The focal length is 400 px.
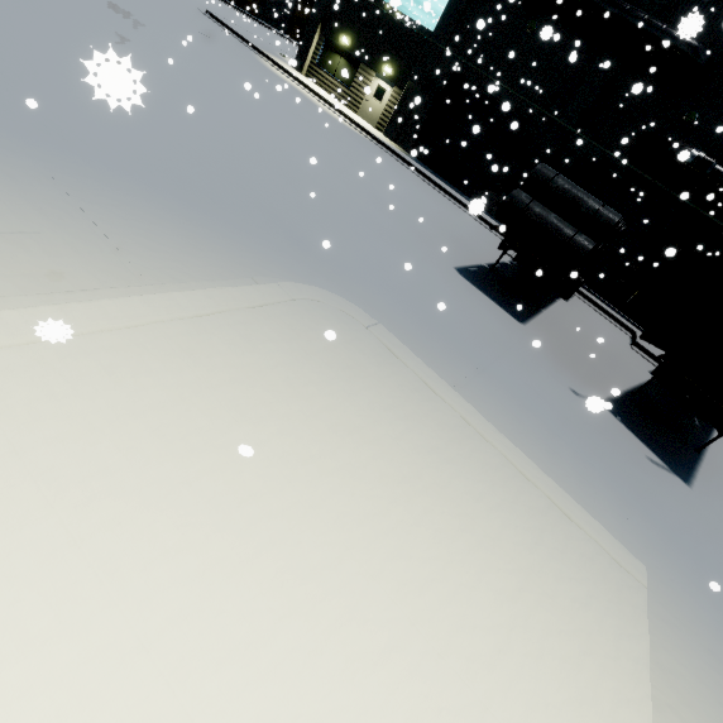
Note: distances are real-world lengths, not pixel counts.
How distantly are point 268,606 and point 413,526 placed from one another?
1.35 metres

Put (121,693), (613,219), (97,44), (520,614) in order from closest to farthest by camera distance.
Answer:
(121,693) < (520,614) < (613,219) < (97,44)

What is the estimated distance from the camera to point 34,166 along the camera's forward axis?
4918mm

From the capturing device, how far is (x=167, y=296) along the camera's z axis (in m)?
3.88

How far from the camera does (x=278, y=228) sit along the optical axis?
708cm

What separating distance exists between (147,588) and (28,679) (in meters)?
0.52

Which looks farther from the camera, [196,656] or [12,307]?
[12,307]

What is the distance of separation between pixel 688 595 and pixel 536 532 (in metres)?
2.82

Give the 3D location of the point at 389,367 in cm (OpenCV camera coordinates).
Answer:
(36, 7, 496)

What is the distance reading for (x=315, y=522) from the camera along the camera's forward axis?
2907mm

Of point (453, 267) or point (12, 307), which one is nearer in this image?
point (12, 307)

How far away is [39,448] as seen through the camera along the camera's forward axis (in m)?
2.41

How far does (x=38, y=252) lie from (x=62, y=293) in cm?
71

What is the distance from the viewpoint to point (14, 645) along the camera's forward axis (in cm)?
179

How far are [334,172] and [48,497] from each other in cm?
1169

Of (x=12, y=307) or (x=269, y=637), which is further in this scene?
(x=12, y=307)

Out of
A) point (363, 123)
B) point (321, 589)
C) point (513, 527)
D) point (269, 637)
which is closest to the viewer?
point (269, 637)

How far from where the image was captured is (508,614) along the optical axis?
10.2 feet

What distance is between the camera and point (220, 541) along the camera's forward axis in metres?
2.50

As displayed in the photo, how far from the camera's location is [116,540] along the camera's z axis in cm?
225

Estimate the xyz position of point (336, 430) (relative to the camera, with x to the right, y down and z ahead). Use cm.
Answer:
(-22, 63, 371)

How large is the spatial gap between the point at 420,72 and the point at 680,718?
25.7 m

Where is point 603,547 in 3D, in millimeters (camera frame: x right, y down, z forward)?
(2653, 2035, 4323)
